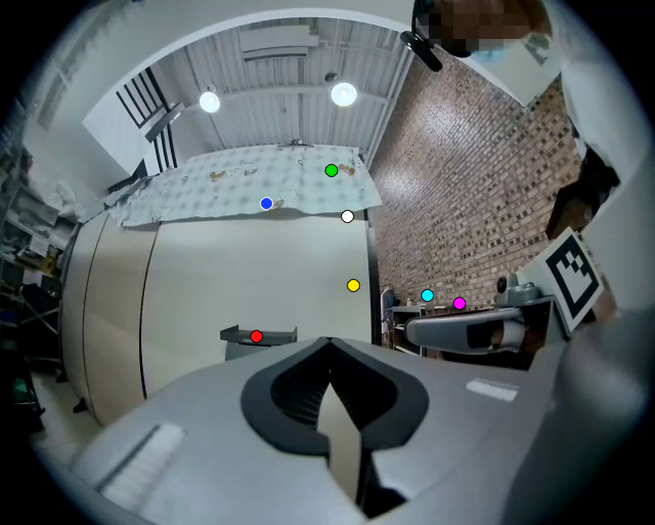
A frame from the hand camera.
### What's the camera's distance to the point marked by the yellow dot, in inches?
17.9 in

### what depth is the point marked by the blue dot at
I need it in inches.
19.1 in

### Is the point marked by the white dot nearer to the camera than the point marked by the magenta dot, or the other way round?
The point marked by the white dot

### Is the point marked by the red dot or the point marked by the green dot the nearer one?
The point marked by the red dot

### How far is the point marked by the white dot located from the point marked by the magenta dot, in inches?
72.4 in

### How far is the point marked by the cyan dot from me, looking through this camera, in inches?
79.1 in

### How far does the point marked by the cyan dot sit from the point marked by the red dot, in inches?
94.0 in

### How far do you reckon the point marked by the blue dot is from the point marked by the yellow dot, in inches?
15.4 in

